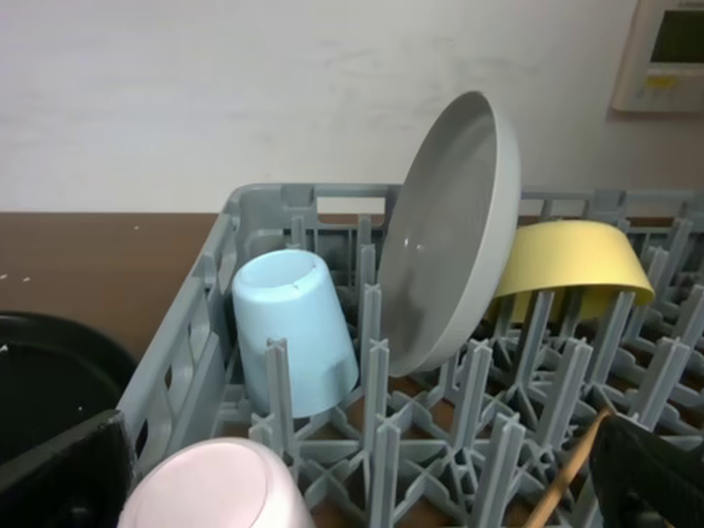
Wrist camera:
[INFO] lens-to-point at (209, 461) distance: 0.167 m
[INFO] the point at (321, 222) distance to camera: 0.449 m
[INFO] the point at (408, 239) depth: 0.391 m
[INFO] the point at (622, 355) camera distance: 0.354 m
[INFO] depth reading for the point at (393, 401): 0.319 m
